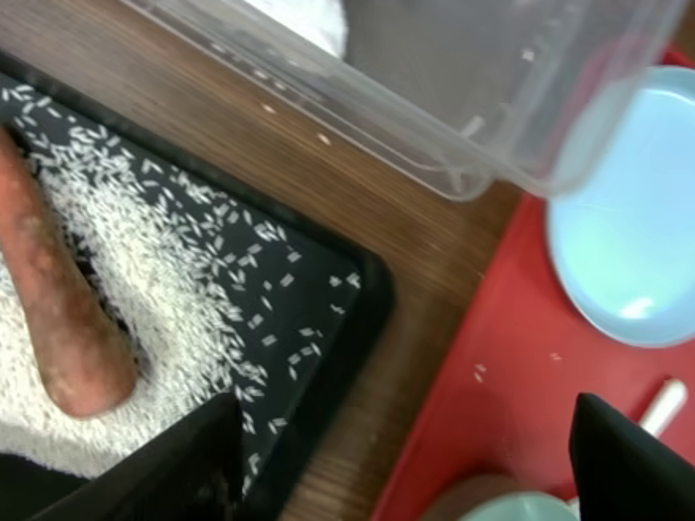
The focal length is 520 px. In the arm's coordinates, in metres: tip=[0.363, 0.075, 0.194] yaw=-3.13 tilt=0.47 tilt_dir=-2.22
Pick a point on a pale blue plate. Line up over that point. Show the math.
Pale blue plate: at (657, 230)
Where the gripper would land: (301, 265)
Offset right in the image ≈ 0.246 m
Offset up in the image ≈ 0.017 m
Image right, in the arm's axes = (cos(yaw), sin(yaw)) = (cos(-3.13), sin(-3.13)) = (-1.000, -0.012)
Image up, in the arm's axes = (-sin(yaw), cos(yaw)) = (0.012, -1.000)
Move = offset right · image right + offset up · image up = 0.246 · (-1.000, -0.012) + 0.017 · (0.012, -1.000) = (-0.246, -0.020) m
Target = tip + move = (0.363, 0.075) + (-0.246, -0.020) = (0.117, 0.055) m
Length of the move = √((-0.246)² + (-0.020)²) = 0.247 m
Lined up to begin with (within 0.02 m)? 0.247 ≥ 0.02, so no
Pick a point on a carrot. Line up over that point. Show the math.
Carrot: at (81, 346)
Where the gripper would land: (301, 265)
Offset right in the image ≈ -0.102 m
Offset up in the image ≈ -0.029 m
Image right, in the arm's axes = (cos(yaw), sin(yaw)) = (cos(-3.13), sin(-3.13)) = (-1.000, -0.012)
Image up, in the arm's axes = (-sin(yaw), cos(yaw)) = (0.012, -1.000)
Move = offset right · image right + offset up · image up = -0.102 · (-1.000, -0.012) + (-0.029) · (0.012, -1.000) = (0.102, 0.030) m
Target = tip + move = (0.363, 0.075) + (0.102, 0.030) = (0.465, 0.105) m
Length of the move = √(0.102² + 0.030²) = 0.106 m
Lined up to begin with (within 0.02 m)? 0.106 ≥ 0.02, so no
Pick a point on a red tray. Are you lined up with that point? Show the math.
Red tray: at (531, 357)
Where the gripper would land: (301, 265)
Offset right in the image ≈ 0.150 m
Offset up in the image ≈ -0.067 m
Image right, in the arm's axes = (cos(yaw), sin(yaw)) = (cos(-3.13), sin(-3.13)) = (-1.000, -0.012)
Image up, in the arm's axes = (-sin(yaw), cos(yaw)) = (0.012, -1.000)
Move = offset right · image right + offset up · image up = 0.150 · (-1.000, -0.012) + (-0.067) · (0.012, -1.000) = (-0.151, 0.065) m
Target = tip + move = (0.363, 0.075) + (-0.151, 0.065) = (0.212, 0.140) m
Length of the move = √((-0.151)² + 0.065²) = 0.164 m
Lined up (within 0.02 m)? 0.164 ≥ 0.02, so no
